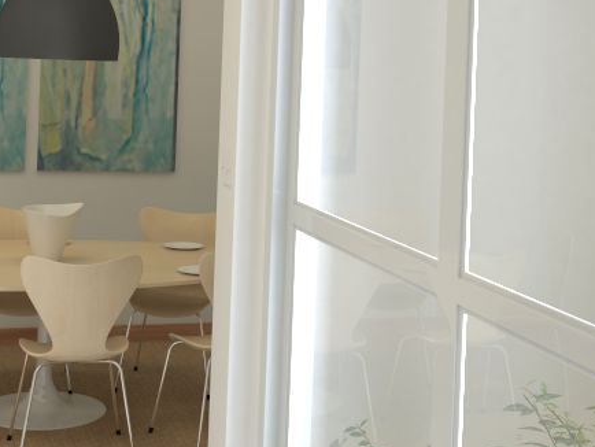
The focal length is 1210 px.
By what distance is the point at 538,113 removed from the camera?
8.33 ft

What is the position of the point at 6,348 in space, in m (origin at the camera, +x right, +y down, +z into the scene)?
(-1.69, 0.72, 7.17)

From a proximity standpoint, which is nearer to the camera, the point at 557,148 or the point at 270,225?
the point at 557,148

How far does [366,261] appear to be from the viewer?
3493 mm

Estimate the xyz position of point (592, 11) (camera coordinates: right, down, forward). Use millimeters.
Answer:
(570, -407, 2323)

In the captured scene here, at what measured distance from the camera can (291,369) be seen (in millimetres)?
4191

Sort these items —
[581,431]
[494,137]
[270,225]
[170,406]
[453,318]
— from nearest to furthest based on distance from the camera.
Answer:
[581,431] → [494,137] → [453,318] → [270,225] → [170,406]

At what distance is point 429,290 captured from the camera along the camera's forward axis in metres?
3.06

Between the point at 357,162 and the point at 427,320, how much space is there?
0.64 metres

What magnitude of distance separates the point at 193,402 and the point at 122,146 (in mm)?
1755

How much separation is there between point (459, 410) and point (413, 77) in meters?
0.85

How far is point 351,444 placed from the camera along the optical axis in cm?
364

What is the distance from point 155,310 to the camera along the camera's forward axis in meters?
6.34

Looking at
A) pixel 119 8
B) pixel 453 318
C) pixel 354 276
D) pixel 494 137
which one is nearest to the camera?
pixel 494 137

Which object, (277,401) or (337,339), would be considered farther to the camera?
(277,401)

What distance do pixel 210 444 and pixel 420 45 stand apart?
208 cm

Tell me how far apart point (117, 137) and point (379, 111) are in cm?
408

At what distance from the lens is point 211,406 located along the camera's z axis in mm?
4613

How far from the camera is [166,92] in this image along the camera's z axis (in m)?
7.30

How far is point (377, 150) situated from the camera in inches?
134

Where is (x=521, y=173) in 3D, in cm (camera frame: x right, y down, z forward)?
(48, -11, 261)

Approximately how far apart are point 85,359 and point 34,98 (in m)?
2.36

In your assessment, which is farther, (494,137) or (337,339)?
(337,339)
